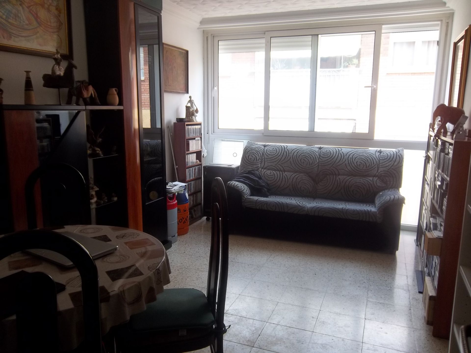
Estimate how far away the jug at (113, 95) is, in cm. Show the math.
Edges: (112, 88), (112, 105)
Real size ≈ 14.2 cm
Size in pixels = 105 - 88 = 17 px
Focal length ≈ 380 px
Depth = focal length · real size / size in pixels = 380 · 14.2 / 17 = 317.4 cm
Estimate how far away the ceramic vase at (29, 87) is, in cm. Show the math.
Edges: (29, 70), (29, 104)
Real size ≈ 21.5 cm
Size in pixels = 104 - 70 = 34 px
Depth = focal length · real size / size in pixels = 380 · 21.5 / 34 = 240.3 cm
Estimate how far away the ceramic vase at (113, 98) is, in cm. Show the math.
Edges: (112, 88), (112, 106)
Real size ≈ 14.2 cm
Size in pixels = 106 - 88 = 18 px
Depth = focal length · real size / size in pixels = 380 · 14.2 / 18 = 299.8 cm
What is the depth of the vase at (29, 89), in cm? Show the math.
Edges: (28, 70), (29, 104)
Real size ≈ 21.6 cm
Size in pixels = √((29 - 28)² + (104 - 70)²) = 34 px
Depth = focal length · real size / size in pixels = 380 · 21.6 / 34 = 241.4 cm
